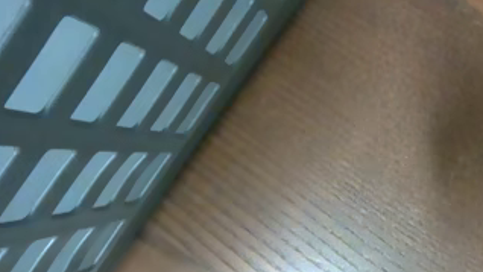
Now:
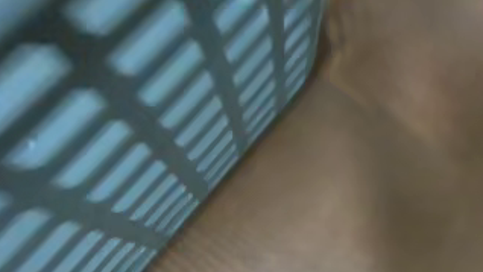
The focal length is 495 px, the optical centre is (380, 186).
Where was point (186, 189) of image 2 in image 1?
[122, 147]
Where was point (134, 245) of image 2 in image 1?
[58, 233]
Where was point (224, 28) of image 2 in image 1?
out of view
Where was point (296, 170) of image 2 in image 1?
[318, 90]
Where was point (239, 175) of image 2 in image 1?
[243, 100]
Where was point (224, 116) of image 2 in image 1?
[131, 38]
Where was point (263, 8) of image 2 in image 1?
out of view
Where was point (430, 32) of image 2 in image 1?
out of view
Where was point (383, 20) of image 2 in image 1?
out of view
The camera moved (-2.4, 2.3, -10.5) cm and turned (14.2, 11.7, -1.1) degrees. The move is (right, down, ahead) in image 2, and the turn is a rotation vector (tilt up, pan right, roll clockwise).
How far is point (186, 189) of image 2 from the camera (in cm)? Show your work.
Same point in image 1: (122, 147)
Lens distortion: small
With the camera's turn undone = (122, 147) rotated by (-14.2, -11.7, 1.1) degrees = (-29, 267)
Disparity in x = -29 - 186 = -215 px
Pixels from centre = -29 - 380 = -409 px
Depth = (focal length * move right - pixels from centre * move ahead) / disparity = (495 * (-2.4) - (-409) * (-10.5)) / (-215) = (-1188 - 4294.5) / (-215) = -5482.5 / (-215) = 25.5 cm
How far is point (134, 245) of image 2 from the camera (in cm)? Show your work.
Same point in image 1: (58, 233)
Lens distortion: small
With the camera's turn undone = (58, 233) rotated by (-14.2, -11.7, 1.1) degrees = (-142, 376)
Disparity in x = -142 - 134 = -276 px
Pixels from centre = -142 - 380 = -522 px
Depth = (focal length * move right - pixels from centre * move ahead) / disparity = (495 * (-2.4) - (-522) * (-10.5)) / (-276) = (-1188 - 5481) / (-276) = -6669 / (-276) = 24.2 cm
